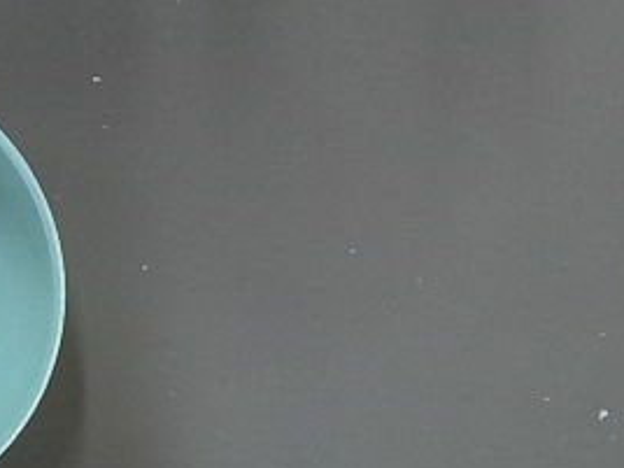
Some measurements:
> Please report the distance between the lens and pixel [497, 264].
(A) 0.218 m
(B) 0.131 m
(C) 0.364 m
C
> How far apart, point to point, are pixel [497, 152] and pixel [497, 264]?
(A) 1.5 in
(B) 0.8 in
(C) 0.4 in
A
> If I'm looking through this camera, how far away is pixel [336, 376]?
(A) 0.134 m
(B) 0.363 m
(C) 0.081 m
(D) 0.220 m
B
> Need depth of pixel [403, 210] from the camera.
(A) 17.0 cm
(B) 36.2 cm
B
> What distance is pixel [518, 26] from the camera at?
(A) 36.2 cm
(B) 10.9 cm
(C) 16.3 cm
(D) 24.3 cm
A
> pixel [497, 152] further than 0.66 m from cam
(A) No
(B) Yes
A
